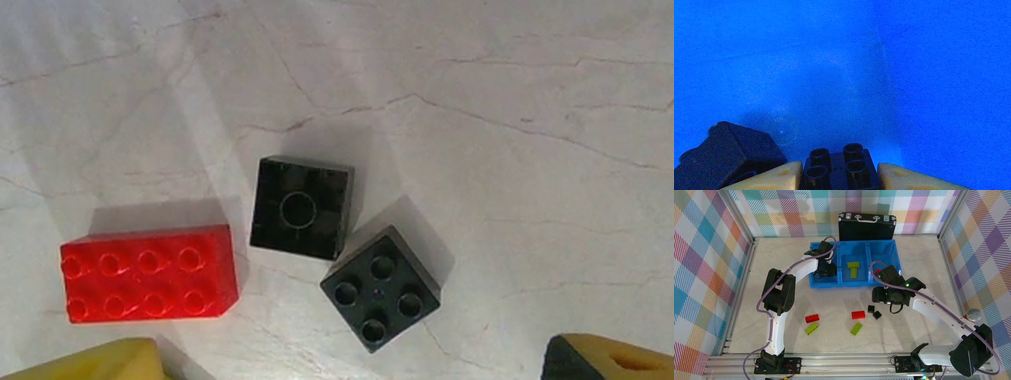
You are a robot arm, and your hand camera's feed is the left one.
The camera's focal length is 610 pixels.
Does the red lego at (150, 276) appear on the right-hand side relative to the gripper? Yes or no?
no
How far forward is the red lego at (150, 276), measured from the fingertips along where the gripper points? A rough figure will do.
Still 0.11 meters.
